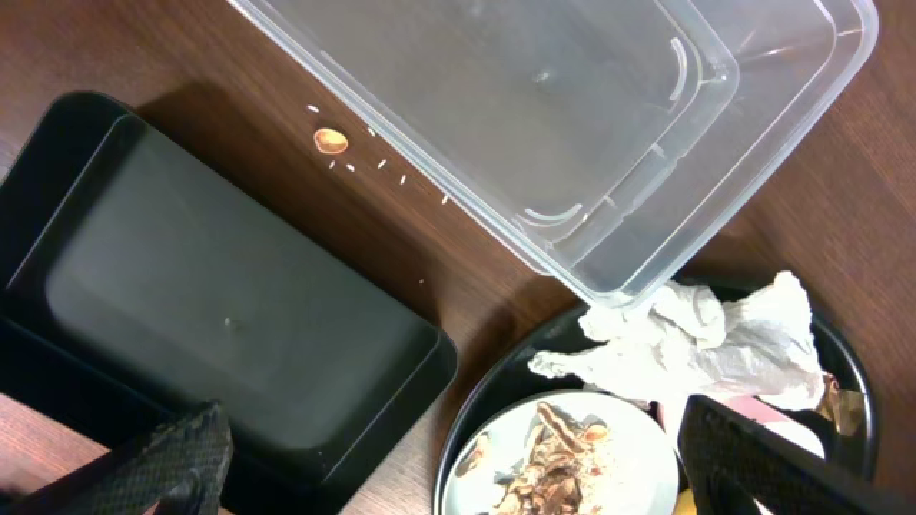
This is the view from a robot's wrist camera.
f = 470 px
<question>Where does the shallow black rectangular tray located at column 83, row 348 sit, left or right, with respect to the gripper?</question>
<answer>Left.</answer>
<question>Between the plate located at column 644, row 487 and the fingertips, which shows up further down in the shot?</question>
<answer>The plate located at column 644, row 487.</answer>
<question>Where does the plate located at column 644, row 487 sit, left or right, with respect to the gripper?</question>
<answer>Right.</answer>
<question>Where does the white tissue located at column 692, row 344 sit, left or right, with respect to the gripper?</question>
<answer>Right.</answer>
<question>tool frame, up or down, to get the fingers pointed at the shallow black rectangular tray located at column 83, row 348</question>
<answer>Down.</answer>
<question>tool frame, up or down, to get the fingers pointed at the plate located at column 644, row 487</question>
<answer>Down.</answer>
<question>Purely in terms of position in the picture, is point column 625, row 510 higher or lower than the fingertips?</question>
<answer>Lower.</answer>
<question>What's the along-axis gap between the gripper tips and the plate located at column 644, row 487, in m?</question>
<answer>~0.180 meters.</answer>
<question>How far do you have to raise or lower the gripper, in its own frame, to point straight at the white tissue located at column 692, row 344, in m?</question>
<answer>Down 0.120 meters.</answer>
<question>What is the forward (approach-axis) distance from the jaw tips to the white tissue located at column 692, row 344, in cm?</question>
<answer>~18.9 centimeters.</answer>
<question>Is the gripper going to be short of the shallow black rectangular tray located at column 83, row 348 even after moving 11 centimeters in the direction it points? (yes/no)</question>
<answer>Yes.</answer>
